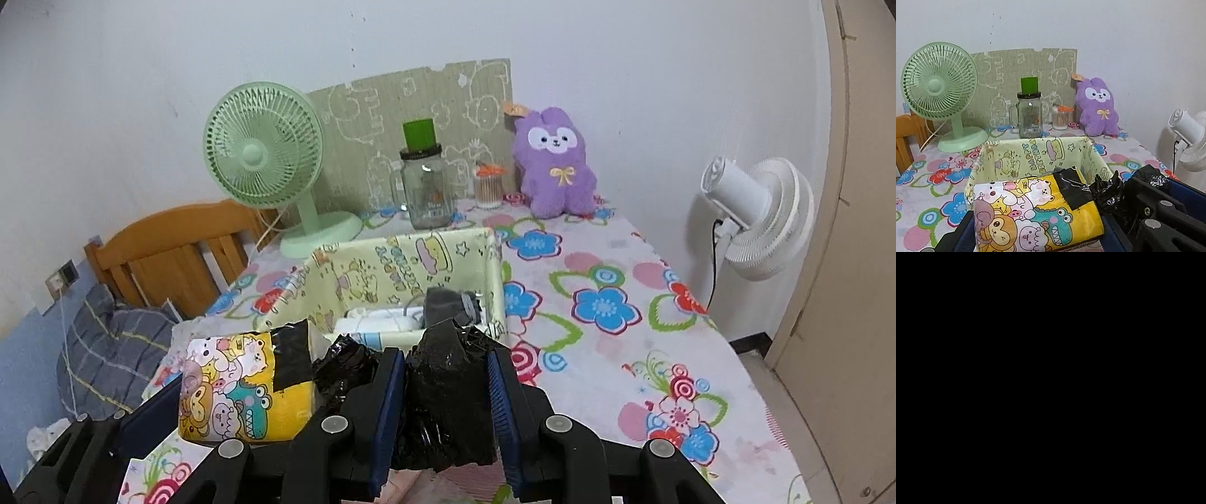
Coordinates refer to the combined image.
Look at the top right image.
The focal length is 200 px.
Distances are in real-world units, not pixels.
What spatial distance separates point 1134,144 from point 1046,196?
0.535m

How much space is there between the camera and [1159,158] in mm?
908

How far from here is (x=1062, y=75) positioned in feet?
2.325

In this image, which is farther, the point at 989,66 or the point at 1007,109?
the point at 1007,109

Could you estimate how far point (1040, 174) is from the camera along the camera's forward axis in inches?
14.66

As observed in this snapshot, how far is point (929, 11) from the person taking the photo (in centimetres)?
53.0

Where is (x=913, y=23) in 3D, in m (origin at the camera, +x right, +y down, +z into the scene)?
(-0.497, -0.420, 0.529)

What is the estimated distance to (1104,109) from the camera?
0.633m

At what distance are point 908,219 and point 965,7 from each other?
2.216ft

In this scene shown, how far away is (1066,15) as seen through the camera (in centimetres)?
63.3

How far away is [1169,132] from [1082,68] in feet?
1.824

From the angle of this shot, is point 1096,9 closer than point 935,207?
No

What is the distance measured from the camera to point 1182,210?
0.075 meters

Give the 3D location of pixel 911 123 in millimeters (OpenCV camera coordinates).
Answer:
(-527, -34, 613)

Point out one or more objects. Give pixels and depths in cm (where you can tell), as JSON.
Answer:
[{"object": "green fan", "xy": [941, 93], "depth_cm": 43.4}, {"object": "purple plush", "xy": [1096, 109], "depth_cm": 63.0}, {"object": "yellow cartoon-print tissue pack", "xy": [1036, 218], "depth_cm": 10.0}, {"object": "pale yellow fabric box", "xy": [1033, 152], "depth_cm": 36.1}, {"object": "glass jar", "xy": [1030, 115]}]

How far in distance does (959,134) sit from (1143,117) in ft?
2.463

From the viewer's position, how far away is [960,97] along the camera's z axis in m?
0.468

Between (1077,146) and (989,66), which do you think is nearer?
(1077,146)
